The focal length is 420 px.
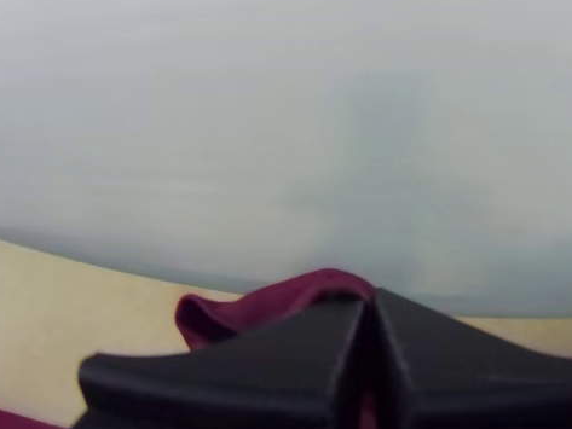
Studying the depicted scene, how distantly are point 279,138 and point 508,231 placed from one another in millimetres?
235

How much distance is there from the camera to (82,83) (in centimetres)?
36.1

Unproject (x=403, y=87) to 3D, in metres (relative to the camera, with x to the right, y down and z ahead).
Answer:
(0.089, -0.099, 0.302)

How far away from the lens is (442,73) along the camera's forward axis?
0.286 m

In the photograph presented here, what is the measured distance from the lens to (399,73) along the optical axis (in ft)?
0.967

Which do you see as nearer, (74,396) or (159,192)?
(74,396)

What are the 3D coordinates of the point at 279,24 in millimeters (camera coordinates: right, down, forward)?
(-9, -142, 291)

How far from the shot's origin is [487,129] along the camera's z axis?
1.002ft

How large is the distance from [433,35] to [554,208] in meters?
0.207

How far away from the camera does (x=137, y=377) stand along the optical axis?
0.042 m

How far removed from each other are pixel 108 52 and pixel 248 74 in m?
0.139

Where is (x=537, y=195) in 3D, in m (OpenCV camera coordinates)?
(0.229, -0.016, 0.331)

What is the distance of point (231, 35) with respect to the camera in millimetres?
305

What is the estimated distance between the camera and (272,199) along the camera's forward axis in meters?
0.397

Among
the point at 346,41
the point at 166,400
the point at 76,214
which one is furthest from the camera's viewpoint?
the point at 76,214

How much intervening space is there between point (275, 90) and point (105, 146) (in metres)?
0.198

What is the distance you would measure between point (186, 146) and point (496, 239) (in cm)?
31.2

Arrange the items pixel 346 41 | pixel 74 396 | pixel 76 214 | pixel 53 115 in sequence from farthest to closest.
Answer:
pixel 76 214 > pixel 53 115 > pixel 74 396 > pixel 346 41

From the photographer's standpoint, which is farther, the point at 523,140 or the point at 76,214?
the point at 76,214

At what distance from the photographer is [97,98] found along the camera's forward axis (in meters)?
0.368

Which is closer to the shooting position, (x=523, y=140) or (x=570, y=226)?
(x=523, y=140)

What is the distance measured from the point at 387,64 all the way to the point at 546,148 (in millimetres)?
156

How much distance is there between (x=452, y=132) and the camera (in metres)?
0.315
